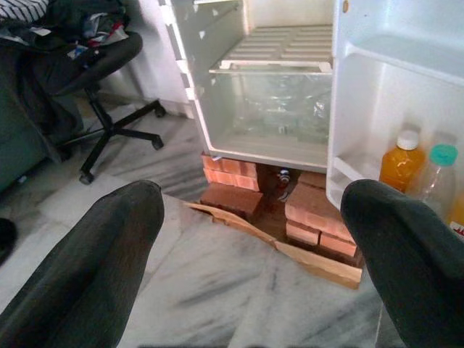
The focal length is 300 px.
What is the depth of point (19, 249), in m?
1.090
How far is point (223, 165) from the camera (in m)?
0.974
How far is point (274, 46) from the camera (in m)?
0.787
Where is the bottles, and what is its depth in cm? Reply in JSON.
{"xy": [400, 160], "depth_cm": 46.3}
